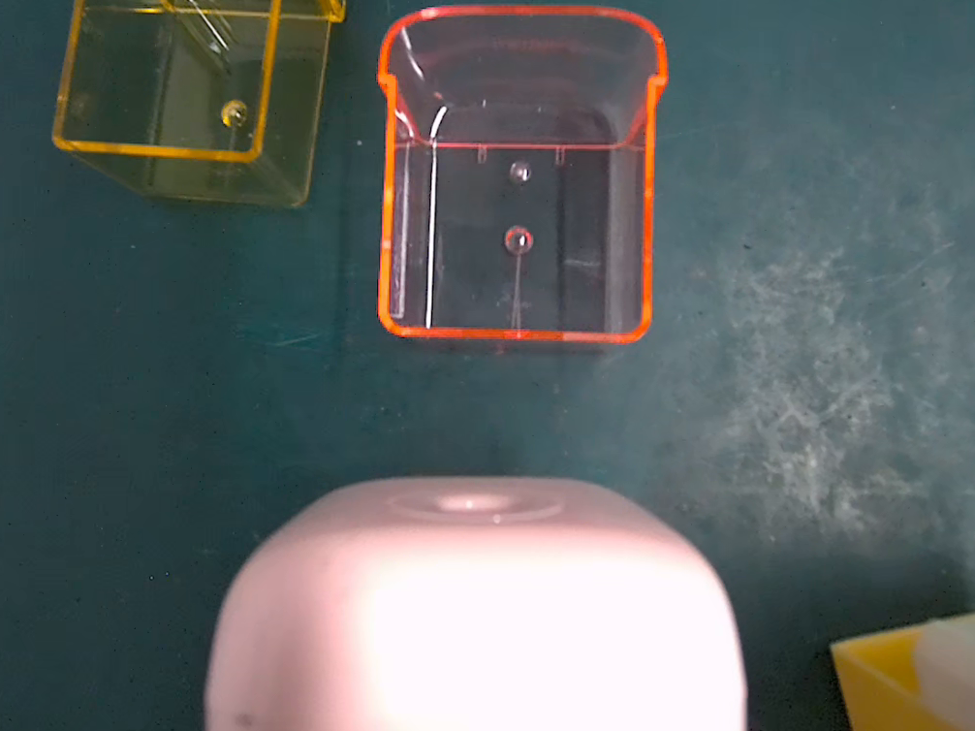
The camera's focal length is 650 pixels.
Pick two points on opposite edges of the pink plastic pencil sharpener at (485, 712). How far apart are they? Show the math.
Actual span ≈ 6.0 cm
Opposite edges: (204, 712), (745, 712)
Span in the image = 745 − 204 = 541 px
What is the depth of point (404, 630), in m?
0.066
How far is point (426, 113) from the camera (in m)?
0.159
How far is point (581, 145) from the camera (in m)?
0.155
